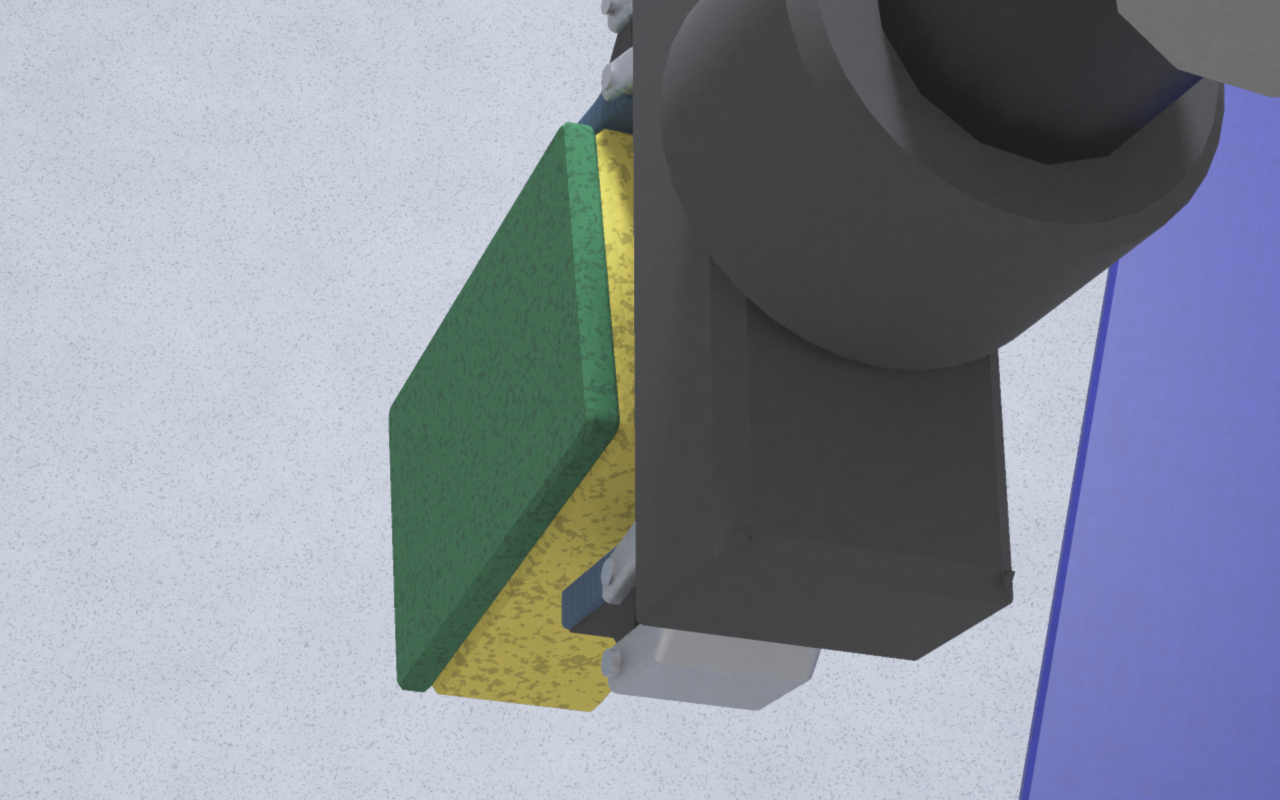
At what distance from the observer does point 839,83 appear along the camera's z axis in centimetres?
36.1

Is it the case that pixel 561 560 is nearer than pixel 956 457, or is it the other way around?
pixel 956 457

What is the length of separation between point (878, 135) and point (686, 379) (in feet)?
0.195

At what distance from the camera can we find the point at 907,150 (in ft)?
1.181

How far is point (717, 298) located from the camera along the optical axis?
400 millimetres

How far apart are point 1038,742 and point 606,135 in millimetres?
336

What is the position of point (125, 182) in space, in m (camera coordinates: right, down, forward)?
(-0.337, -0.143, 1.828)

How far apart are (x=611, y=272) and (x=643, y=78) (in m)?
0.042

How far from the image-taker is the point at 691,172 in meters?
0.392

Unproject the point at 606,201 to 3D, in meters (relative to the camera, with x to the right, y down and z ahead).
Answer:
(-0.006, -0.034, 0.478)

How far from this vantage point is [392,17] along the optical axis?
1900 mm

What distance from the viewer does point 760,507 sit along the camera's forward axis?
1.268 feet

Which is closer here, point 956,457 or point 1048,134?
point 1048,134

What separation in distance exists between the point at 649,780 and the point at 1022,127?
1258 mm

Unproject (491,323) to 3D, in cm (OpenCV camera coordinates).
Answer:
(-2.7, -1.4, 50.4)

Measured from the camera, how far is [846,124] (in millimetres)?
361

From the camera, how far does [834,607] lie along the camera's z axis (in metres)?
0.402

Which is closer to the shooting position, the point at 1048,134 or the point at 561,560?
the point at 1048,134

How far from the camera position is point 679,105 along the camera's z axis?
1.294 ft

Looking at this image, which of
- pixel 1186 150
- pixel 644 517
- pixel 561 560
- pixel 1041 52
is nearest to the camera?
pixel 1041 52

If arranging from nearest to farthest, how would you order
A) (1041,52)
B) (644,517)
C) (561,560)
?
(1041,52), (644,517), (561,560)

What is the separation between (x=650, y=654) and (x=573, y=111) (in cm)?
144.6

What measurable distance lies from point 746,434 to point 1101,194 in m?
0.060
